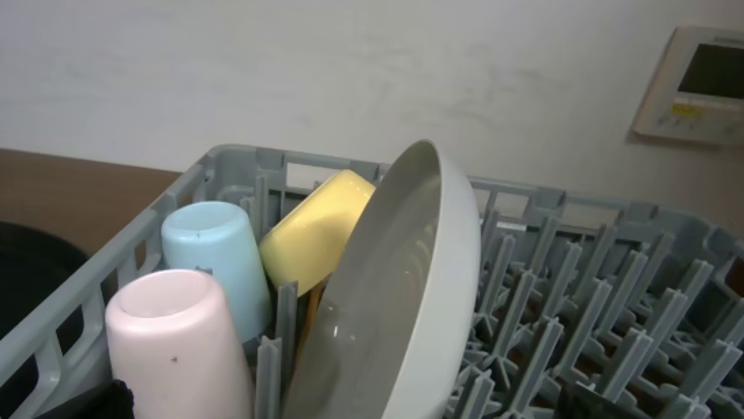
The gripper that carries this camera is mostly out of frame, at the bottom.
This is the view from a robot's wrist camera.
Input: Tell me which way, left or right, the TCP should go for the yellow bowl located at (304, 243).
Output: left
Input: If we only count the gripper's forward direction, how far is the yellow bowl located at (304, 243) from the fingertips? I need it in inches. Just the number.
Output: 8.4
